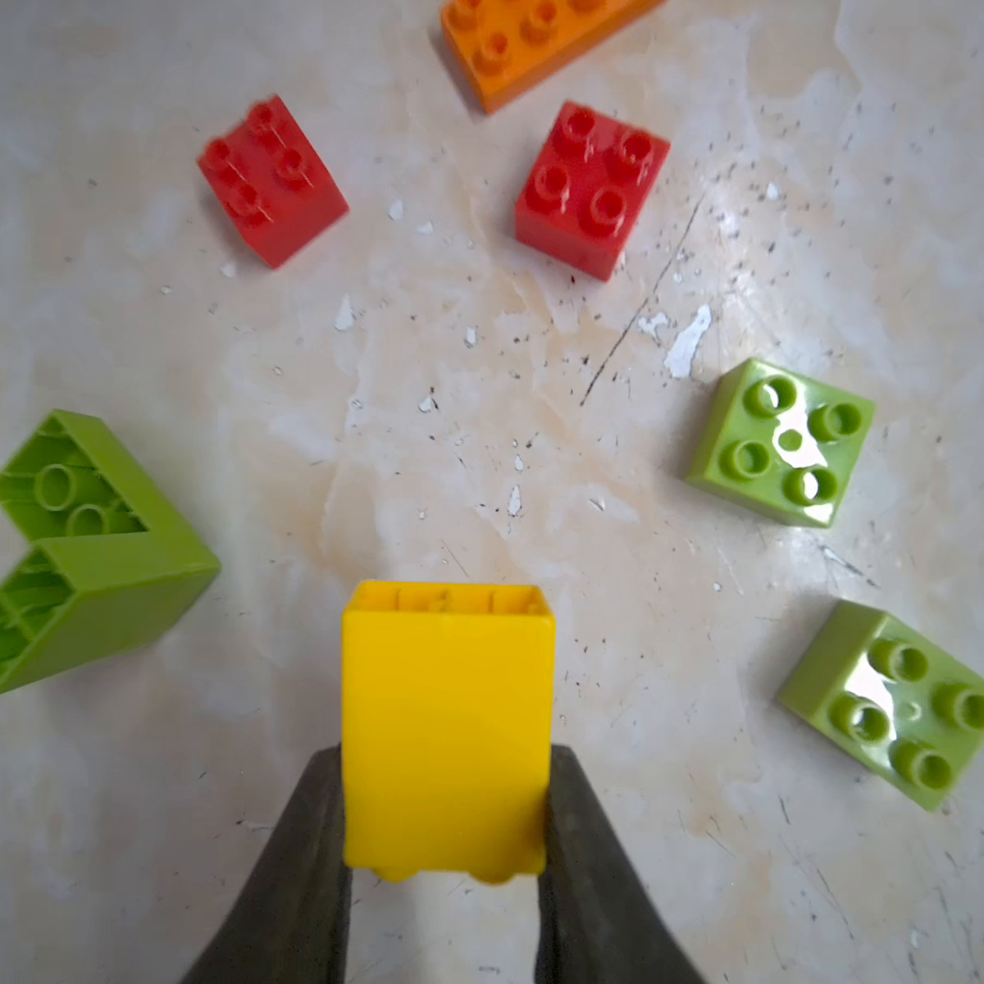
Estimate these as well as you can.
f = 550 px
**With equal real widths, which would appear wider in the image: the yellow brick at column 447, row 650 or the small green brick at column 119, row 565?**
The yellow brick.

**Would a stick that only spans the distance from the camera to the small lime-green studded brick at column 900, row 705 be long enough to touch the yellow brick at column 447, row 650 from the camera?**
Yes.

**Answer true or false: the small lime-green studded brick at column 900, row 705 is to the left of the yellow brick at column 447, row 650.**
False.

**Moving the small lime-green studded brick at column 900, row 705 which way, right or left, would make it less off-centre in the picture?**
Left.

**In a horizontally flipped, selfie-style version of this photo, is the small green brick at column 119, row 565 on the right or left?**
Right.

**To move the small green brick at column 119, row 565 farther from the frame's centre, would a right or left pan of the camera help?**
Right.

